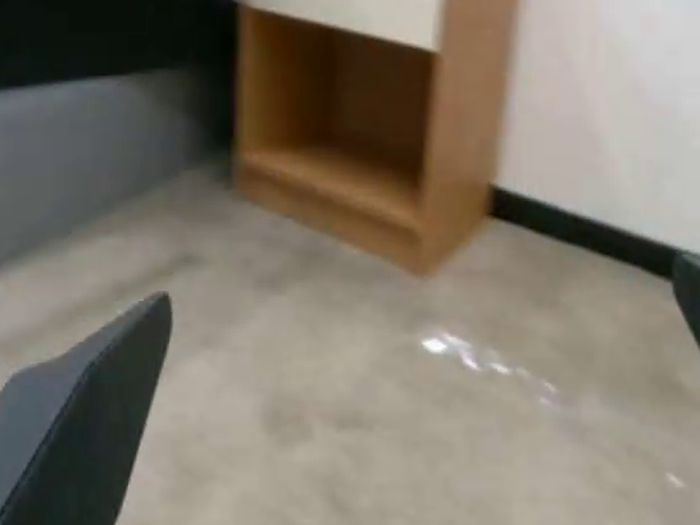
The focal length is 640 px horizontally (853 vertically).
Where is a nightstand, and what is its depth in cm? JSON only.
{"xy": [375, 63], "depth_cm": 132.2}
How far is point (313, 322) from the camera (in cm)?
86.9
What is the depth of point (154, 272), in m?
0.924
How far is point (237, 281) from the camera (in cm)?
93.6
